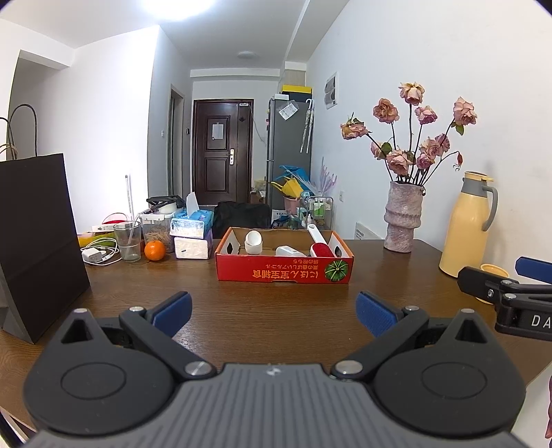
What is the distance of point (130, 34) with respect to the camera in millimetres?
2074

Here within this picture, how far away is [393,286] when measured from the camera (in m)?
0.590

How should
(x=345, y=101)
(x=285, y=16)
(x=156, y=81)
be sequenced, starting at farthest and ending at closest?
(x=156, y=81) → (x=285, y=16) → (x=345, y=101)

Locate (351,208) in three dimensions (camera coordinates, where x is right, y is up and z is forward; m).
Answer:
(0.595, 0.168, 1.939)

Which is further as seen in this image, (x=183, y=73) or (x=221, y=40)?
(x=183, y=73)

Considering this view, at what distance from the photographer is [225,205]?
2.055m

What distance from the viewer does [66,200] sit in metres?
0.429

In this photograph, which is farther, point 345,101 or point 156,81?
point 156,81

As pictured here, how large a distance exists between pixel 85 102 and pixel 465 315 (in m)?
3.602

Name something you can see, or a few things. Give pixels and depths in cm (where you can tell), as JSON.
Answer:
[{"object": "red cardboard box", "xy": [284, 271], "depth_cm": 59.2}, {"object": "black paper bag", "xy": [35, 241]}, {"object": "clear glass", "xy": [127, 240]}, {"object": "white cup", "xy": [253, 241], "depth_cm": 66.5}, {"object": "brown wooden table", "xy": [269, 310], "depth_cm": 49.3}]

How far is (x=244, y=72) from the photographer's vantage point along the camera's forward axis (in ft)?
13.386

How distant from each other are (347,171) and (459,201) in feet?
4.787

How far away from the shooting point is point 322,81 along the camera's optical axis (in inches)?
101.85

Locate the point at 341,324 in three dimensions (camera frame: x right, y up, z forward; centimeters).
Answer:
(12.5, -17.6, 44.9)

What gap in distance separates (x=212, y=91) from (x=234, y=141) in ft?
3.648

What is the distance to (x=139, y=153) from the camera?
2545mm

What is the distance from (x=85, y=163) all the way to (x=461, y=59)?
3549mm

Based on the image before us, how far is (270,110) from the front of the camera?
10.053 ft
